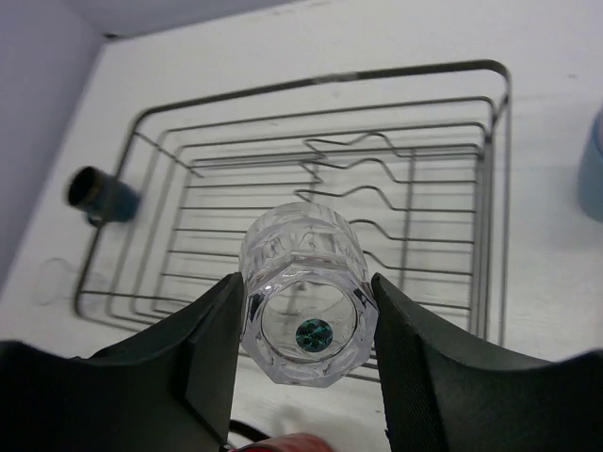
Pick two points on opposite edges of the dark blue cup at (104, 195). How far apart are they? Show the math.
Real span ≈ 7.6 cm
Edges: (88, 222), (115, 178)
Span in the image = sqrt((115 - 88)^2 + (222 - 178)^2) = 52 px
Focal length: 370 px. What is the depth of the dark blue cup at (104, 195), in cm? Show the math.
Distance from the camera = focal length * real span / span in the image = 370 * 7.6 / 52 = 54.1 cm
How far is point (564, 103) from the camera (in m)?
0.35
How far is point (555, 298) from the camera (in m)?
0.30
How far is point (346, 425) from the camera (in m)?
0.34
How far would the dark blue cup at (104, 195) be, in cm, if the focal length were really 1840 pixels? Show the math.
Distance from the camera = focal length * real span / span in the image = 1840 * 7.6 / 52 = 268.9 cm
